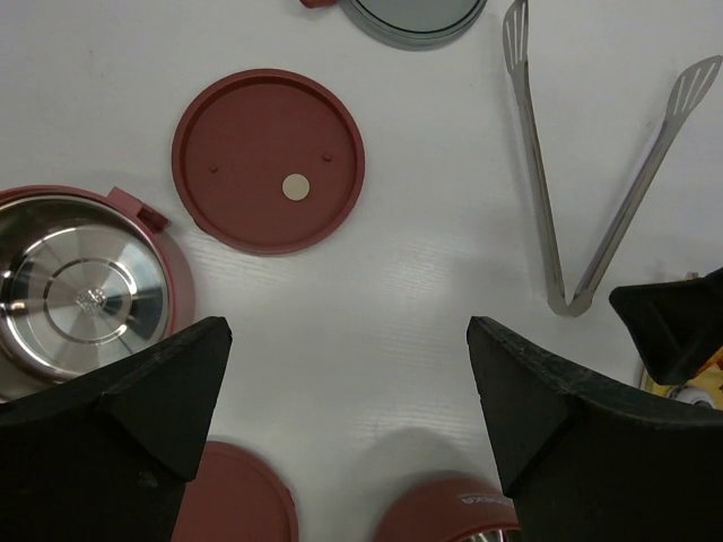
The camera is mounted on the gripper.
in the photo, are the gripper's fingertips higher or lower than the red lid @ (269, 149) lower
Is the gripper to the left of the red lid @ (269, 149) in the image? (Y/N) N
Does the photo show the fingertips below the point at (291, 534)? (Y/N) N
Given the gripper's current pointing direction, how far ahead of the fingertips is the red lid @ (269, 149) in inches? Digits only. 8.4
